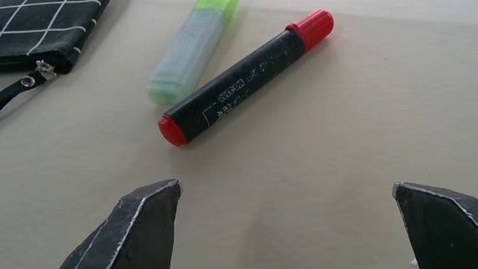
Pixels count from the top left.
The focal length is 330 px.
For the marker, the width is two centimetres.
